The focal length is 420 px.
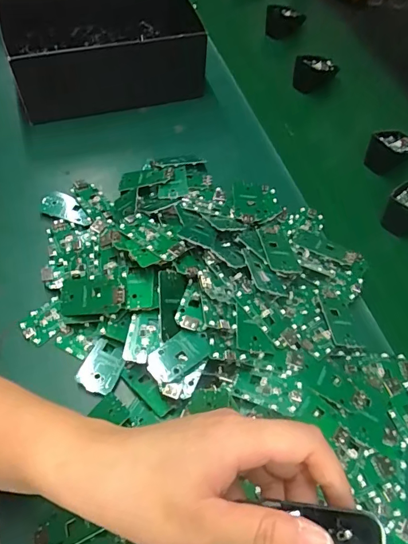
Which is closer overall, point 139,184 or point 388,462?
point 388,462

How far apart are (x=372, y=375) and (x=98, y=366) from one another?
0.237 m

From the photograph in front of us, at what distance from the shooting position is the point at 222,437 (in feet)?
0.623

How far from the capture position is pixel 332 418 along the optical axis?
12.78 inches

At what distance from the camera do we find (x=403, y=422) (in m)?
0.349

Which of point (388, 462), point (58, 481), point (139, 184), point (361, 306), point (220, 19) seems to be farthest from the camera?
point (220, 19)

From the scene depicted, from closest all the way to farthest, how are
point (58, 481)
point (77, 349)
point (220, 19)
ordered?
point (58, 481) → point (77, 349) → point (220, 19)

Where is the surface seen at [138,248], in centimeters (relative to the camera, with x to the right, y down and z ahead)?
(-5.7, -2.1, 36.7)

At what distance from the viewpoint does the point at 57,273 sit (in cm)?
39.3

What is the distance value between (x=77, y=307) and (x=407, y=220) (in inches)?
14.52

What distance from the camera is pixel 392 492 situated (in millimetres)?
312

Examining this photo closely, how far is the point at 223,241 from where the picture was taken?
0.411 metres

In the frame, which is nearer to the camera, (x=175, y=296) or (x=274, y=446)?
(x=274, y=446)

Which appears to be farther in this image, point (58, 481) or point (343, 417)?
point (343, 417)

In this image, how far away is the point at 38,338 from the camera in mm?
374

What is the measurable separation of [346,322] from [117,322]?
20.6 cm

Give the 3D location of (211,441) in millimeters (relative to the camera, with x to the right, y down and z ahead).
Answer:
(3, 76, 188)

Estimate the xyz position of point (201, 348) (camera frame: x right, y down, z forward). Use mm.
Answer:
(-2, 62, 341)

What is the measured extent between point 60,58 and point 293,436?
46.6cm

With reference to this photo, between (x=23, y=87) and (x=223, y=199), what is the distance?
0.877ft

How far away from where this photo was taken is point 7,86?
585mm

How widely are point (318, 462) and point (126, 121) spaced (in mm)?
475

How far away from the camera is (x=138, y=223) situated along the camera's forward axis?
387mm
